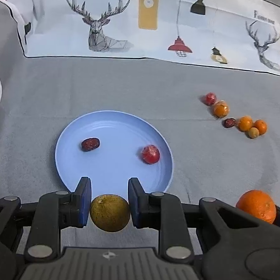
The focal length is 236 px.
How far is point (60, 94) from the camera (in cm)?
49.2
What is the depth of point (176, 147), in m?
0.44
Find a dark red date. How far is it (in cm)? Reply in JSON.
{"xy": [91, 143], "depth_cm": 39.8}
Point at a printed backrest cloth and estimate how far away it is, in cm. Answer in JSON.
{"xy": [149, 19], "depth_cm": 64.9}
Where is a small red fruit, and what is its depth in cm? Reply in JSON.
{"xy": [149, 154], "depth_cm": 39.3}
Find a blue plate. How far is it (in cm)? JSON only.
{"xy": [118, 120], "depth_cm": 44.6}
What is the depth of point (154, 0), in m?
0.63
